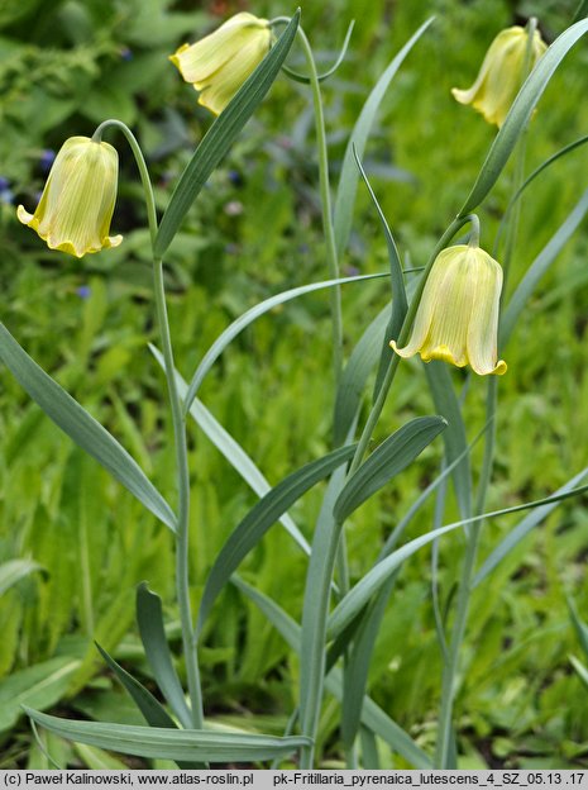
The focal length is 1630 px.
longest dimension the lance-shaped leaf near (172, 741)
close to 78 mm

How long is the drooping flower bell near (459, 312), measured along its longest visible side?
I make the drooping flower bell near (459, 312) about 31 mm.

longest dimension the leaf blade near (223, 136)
My estimate is 77 mm.

